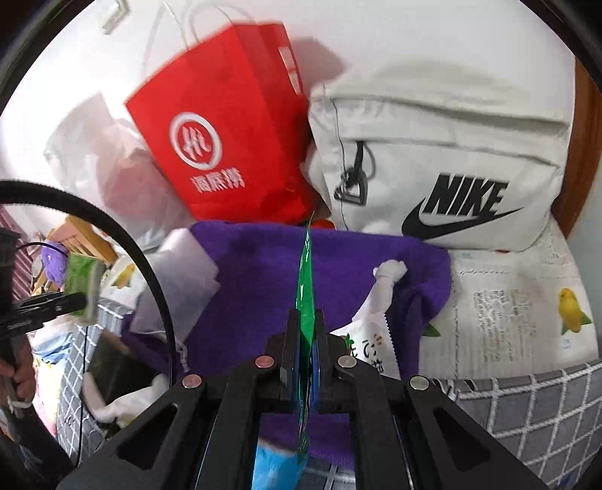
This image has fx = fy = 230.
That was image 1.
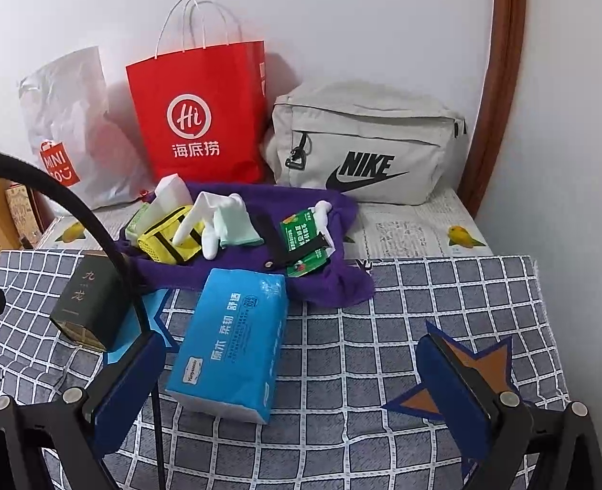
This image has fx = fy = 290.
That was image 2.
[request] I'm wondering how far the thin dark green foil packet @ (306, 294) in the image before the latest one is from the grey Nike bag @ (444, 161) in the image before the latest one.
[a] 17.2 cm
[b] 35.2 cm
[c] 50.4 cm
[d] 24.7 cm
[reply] a
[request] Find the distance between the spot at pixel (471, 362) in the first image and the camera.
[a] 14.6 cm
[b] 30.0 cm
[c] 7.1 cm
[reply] a
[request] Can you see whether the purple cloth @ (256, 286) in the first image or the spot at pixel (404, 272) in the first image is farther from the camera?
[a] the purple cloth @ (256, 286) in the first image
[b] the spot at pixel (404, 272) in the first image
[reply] a
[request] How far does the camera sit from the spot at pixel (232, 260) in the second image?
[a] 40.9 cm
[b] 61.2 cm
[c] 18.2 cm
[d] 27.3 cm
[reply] a
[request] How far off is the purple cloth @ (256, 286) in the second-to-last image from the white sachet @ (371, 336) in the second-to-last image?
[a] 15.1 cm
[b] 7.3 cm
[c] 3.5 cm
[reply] a
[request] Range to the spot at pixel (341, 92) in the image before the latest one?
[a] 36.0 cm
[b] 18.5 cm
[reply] b
